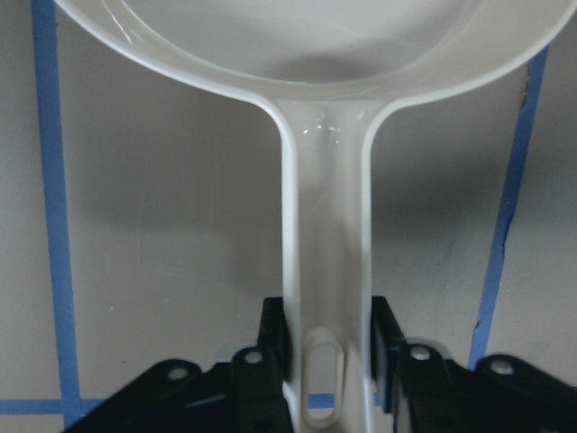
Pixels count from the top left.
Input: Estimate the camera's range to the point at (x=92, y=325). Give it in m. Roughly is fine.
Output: 0.22
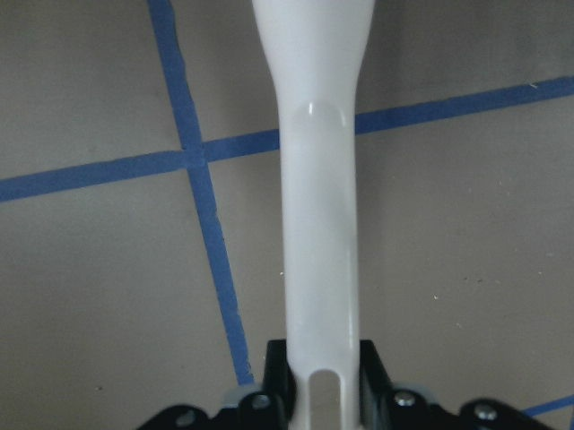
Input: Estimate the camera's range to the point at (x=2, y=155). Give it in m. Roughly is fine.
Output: 0.18
